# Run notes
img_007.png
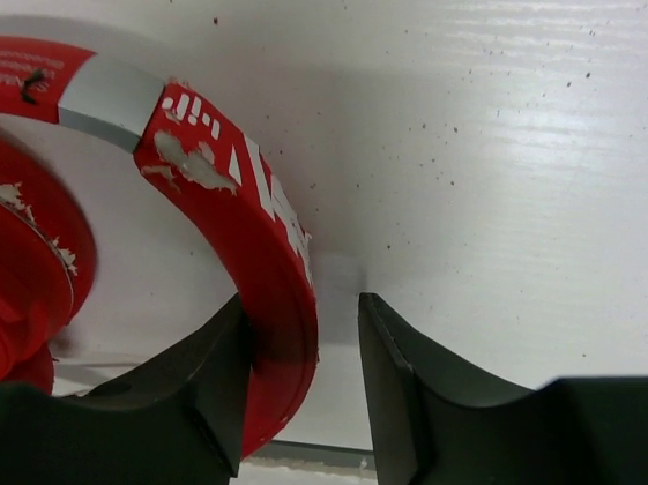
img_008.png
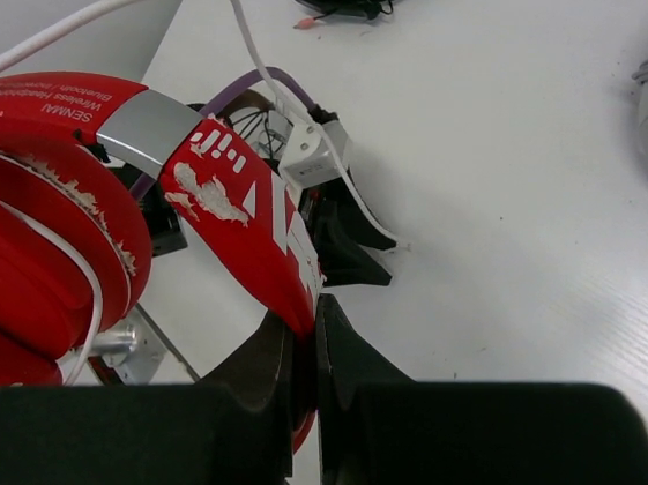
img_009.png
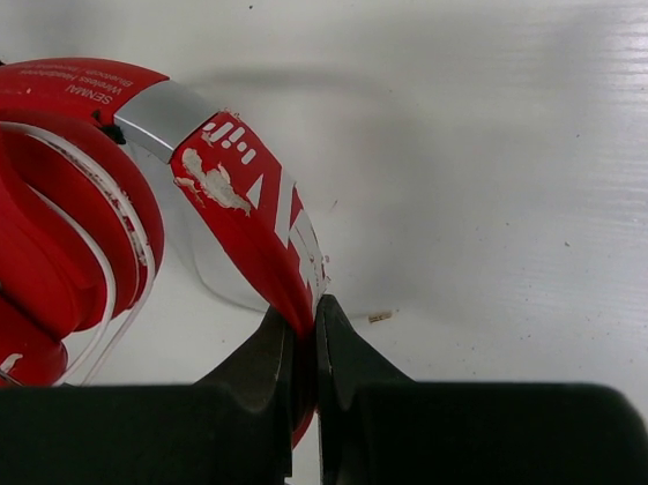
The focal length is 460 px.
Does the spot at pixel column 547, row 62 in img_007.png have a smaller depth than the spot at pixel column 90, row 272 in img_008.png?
Yes.
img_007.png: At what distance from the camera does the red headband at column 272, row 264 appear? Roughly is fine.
4 inches.
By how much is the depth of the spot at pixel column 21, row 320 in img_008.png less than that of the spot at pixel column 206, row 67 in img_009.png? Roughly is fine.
5 inches.
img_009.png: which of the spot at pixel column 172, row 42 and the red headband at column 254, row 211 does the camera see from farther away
The spot at pixel column 172, row 42.
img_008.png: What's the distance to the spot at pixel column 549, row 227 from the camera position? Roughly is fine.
16 inches.
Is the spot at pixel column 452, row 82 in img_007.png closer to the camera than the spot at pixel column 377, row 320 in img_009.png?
Yes.
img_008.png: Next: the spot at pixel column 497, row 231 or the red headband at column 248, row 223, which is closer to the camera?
The red headband at column 248, row 223.
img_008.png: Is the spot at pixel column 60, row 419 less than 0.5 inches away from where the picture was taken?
No.
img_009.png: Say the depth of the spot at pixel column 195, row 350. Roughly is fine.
15 inches.
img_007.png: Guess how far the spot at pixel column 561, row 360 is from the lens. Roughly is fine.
7 inches.
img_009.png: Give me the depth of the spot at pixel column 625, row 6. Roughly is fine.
7 inches.
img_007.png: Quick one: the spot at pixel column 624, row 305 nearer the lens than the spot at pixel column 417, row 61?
No.
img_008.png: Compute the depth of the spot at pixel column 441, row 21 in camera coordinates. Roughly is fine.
19 inches.
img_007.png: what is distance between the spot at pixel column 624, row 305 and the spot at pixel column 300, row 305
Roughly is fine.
4 inches.
